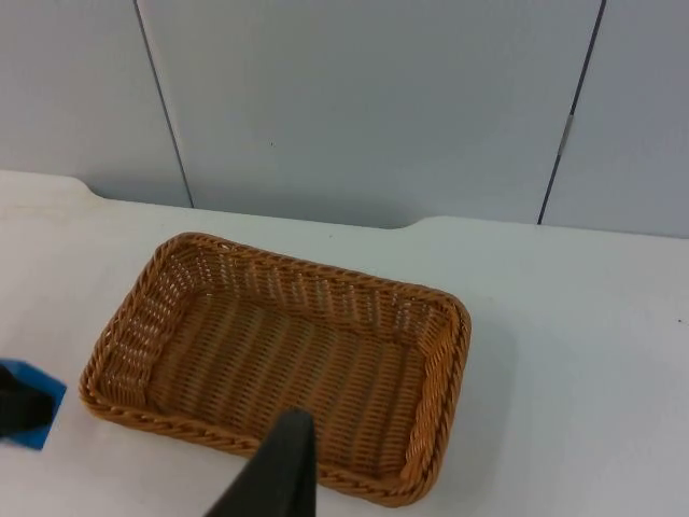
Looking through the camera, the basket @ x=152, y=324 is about 60.3 cm away.
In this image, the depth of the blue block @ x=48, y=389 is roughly 46.8 cm.
